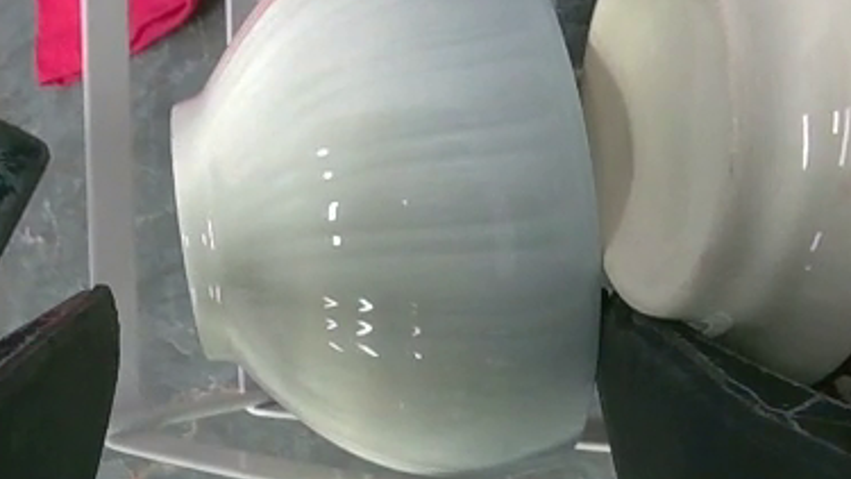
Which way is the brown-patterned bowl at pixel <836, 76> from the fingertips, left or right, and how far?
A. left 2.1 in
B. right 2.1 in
B
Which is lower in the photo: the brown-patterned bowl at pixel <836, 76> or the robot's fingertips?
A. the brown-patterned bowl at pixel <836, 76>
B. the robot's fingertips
B
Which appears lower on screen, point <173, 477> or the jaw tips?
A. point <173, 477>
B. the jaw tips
A
